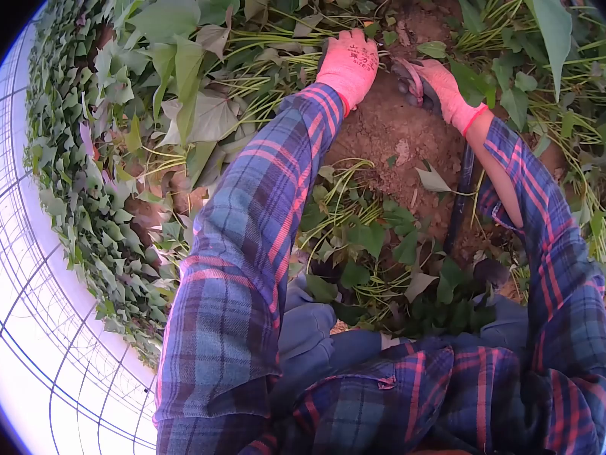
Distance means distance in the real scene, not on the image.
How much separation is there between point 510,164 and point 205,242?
333mm

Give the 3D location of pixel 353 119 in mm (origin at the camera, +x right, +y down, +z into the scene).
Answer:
(97, -215, 421)

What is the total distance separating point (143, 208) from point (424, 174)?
2.821ft

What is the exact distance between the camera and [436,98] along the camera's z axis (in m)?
0.248

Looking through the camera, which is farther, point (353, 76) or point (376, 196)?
point (376, 196)

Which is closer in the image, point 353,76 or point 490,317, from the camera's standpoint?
point 353,76

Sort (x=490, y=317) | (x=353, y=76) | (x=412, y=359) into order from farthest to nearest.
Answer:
(x=490, y=317)
(x=353, y=76)
(x=412, y=359)

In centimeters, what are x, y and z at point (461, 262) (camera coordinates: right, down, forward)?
(36.5, 7.8, 44.9)

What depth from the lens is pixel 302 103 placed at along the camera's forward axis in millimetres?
229

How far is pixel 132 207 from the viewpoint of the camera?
2.230ft

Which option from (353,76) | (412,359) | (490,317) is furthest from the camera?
(490,317)

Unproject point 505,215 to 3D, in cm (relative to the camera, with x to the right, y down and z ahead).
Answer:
(28.2, -2.0, 23.8)

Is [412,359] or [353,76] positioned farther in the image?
[353,76]

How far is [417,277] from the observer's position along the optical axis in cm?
35.7

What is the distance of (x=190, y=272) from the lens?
0.160 meters

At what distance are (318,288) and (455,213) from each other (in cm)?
30.7

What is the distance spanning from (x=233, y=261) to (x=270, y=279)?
0.112ft

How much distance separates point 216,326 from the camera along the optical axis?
13.2cm

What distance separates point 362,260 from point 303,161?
0.373 meters

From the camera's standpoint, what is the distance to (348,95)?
26.0 cm

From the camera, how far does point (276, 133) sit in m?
0.214

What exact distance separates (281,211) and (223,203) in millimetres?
49

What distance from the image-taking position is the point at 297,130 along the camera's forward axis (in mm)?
221
